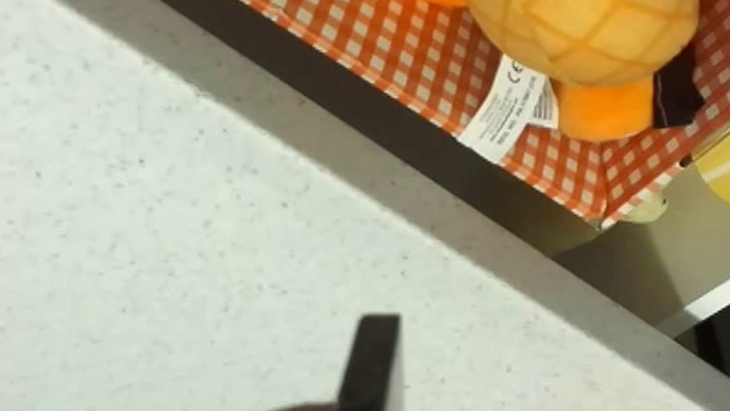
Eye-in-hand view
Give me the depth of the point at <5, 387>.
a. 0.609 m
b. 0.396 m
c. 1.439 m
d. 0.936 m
b
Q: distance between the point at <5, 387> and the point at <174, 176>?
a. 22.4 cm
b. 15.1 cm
b
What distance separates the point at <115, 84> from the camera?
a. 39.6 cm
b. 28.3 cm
b
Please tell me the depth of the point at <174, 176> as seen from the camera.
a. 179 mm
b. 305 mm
b
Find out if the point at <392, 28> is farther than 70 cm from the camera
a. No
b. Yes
a
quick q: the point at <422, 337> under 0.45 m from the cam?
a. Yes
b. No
a
